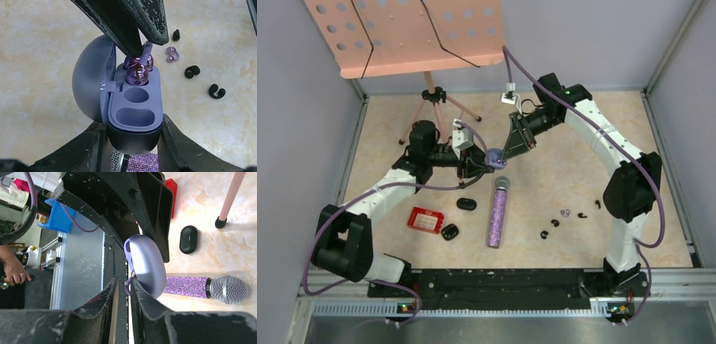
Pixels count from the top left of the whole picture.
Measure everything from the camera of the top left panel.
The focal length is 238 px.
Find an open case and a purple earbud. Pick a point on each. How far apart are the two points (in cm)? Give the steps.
Open case: pixel (133, 111), depth ≈ 11.6 cm
Purple earbud: pixel (137, 73), depth ≈ 12.9 cm
Gap across the image ≈ 2.0 cm
Depth gap = 12.9 - 11.6 = 1.3 cm
Distance = sqrt(gap across the image^2 + depth gap^2) = sqrt(2.0^2 + 1.3^2) = 2.4 cm
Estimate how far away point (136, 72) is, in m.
0.129
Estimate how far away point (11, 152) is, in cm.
34.0
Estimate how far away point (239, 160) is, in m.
0.340
